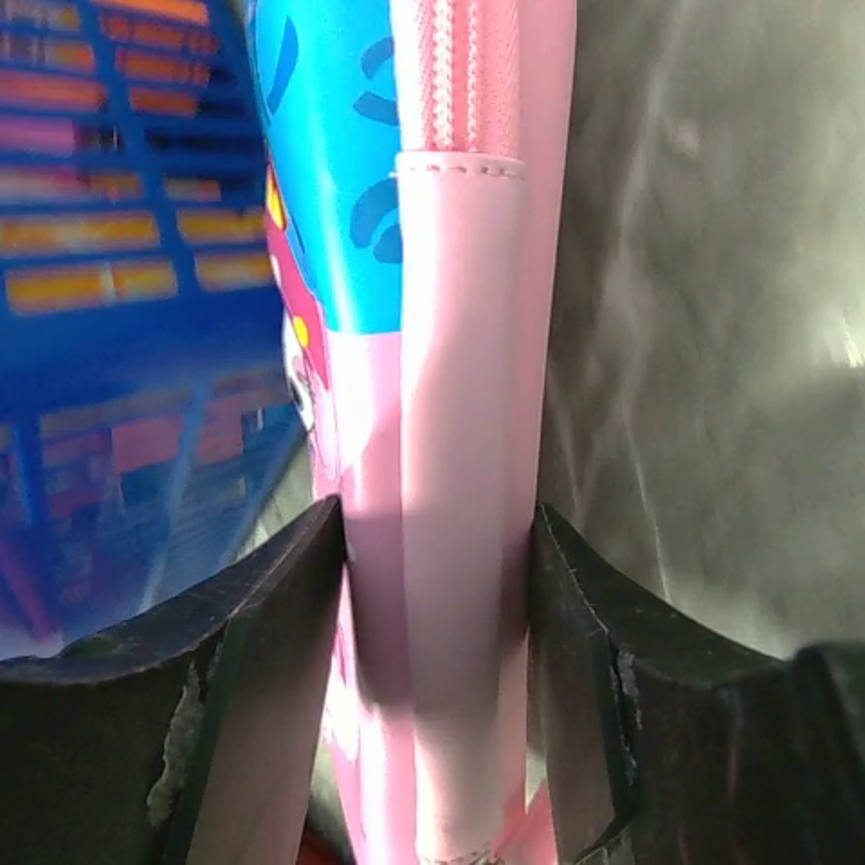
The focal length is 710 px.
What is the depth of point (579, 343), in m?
0.149
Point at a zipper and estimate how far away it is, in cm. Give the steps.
Location: (456, 45)
Endpoints: (399, 79), (518, 79)
Size in the image = 518 − 399 = 119 px
Actual size ≈ 1.7 cm
Depth = focal length × actual size / size in the image = 710 × 1.7 / 119 = 10.1 cm
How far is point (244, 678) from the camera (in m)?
0.075
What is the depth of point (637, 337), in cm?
13.7
